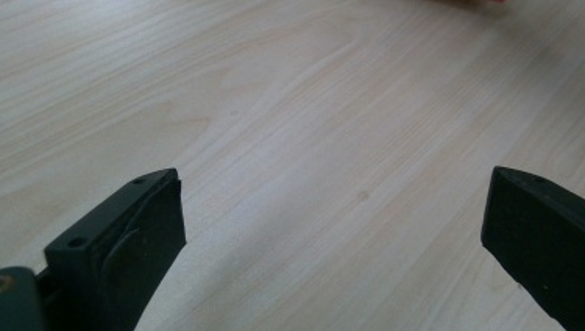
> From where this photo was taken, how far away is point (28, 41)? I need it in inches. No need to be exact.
7 inches
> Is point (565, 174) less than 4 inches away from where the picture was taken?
nope
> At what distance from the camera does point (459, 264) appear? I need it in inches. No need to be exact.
7 inches
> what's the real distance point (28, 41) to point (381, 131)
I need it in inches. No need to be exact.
8 inches
